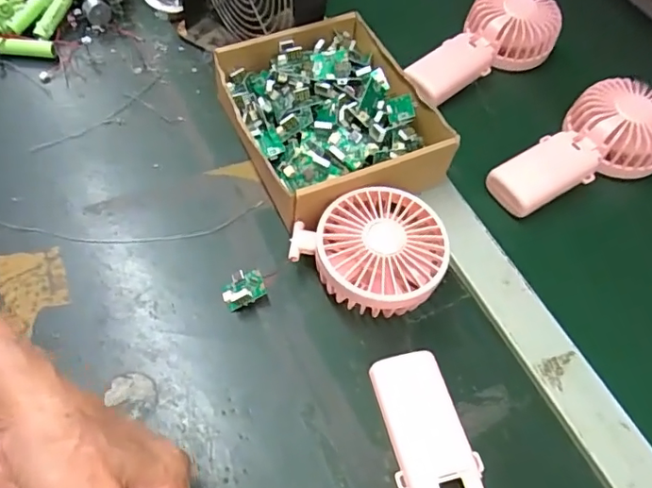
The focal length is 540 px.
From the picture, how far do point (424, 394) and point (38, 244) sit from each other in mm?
290

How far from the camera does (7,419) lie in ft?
0.780

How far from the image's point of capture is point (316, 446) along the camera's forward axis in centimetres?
33.3

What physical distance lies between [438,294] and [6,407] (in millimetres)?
271

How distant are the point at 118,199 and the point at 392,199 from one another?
0.209 meters

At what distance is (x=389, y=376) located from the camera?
35.1cm

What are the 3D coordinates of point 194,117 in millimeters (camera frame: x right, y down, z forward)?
(-113, -109, 458)

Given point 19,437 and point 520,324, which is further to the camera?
point 520,324

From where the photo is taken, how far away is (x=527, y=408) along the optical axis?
354 mm

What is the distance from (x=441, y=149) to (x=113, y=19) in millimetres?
344

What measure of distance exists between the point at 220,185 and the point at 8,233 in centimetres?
15.9

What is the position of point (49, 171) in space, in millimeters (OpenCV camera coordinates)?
(-218, -57, 413)

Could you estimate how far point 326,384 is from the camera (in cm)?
35.2

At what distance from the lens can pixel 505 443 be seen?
1.118 feet

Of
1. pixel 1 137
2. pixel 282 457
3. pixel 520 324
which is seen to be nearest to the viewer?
pixel 282 457

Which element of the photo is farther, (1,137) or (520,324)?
(1,137)

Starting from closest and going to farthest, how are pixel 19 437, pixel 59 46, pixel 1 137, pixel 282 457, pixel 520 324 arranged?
pixel 19 437 < pixel 282 457 < pixel 520 324 < pixel 1 137 < pixel 59 46

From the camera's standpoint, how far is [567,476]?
0.331 m

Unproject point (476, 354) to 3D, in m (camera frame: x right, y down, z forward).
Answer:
(0.101, 0.075, 0.371)

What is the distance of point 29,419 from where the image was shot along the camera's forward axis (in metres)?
0.231

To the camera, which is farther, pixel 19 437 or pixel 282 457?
pixel 282 457

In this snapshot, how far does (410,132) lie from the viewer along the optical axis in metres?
0.408

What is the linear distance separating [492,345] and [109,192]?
0.304 meters
